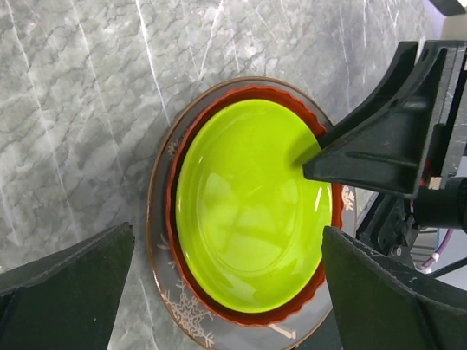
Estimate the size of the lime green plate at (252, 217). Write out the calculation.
Real size: about 14.8 cm
Edges: (253, 100), (253, 312)
Size in the image = 312 - 100 = 212 px
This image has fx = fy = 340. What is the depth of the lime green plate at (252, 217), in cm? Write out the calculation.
Distance = focal length * real size / size in the image = 340 * 14.8 / 212 = 23.7 cm
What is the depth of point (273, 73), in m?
0.30
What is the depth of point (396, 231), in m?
0.40
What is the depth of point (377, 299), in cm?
8.9
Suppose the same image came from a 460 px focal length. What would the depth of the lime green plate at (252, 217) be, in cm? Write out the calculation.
Distance = focal length * real size / size in the image = 460 * 14.8 / 212 = 32.1 cm
